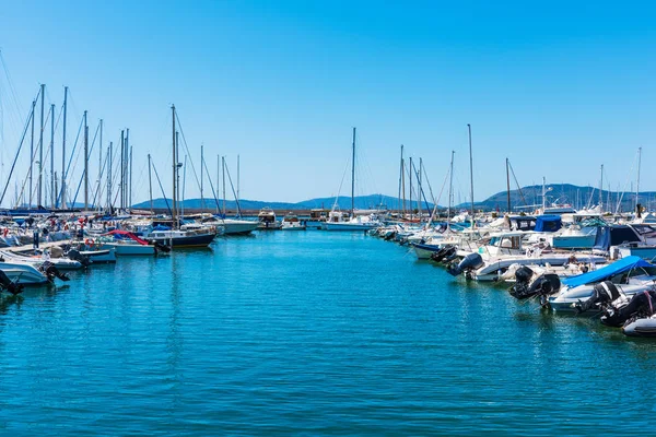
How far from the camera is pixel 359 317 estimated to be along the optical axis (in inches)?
1125

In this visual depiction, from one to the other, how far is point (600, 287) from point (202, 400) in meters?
17.4

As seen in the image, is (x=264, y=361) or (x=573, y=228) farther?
(x=573, y=228)

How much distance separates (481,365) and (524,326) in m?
7.19

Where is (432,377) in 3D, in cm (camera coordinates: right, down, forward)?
(290, 441, 1859)

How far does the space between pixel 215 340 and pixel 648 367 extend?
1386cm

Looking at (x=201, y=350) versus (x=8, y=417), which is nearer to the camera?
(x=8, y=417)

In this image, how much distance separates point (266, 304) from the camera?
106ft

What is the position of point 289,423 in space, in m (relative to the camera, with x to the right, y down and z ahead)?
(-0.86, 4.54, 14.85)

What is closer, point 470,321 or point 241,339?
point 241,339

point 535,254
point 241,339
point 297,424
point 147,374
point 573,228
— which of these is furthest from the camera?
point 573,228

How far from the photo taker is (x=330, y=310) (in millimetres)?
30219

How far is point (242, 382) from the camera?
17828mm

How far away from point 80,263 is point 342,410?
36.0 m

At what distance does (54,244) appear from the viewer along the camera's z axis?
181 ft

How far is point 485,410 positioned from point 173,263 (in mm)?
42920

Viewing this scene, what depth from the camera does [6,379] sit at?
18391 millimetres

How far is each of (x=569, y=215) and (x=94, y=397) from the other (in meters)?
52.1

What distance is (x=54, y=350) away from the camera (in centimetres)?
2206

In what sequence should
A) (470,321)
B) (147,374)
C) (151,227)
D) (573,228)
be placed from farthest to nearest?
(151,227) → (573,228) → (470,321) → (147,374)

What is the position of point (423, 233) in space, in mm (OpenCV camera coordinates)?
(10820, 1669, 75812)

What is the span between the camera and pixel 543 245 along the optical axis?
4609cm

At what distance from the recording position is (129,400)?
53.9 feet
